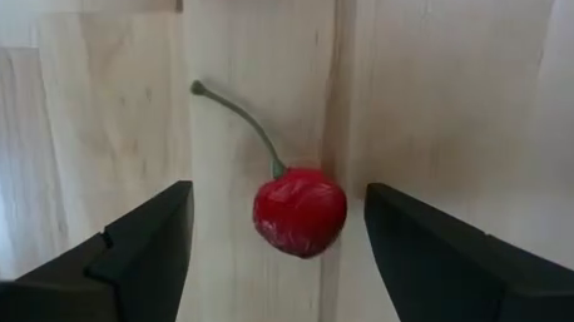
is there a cherry here
Answer: Yes
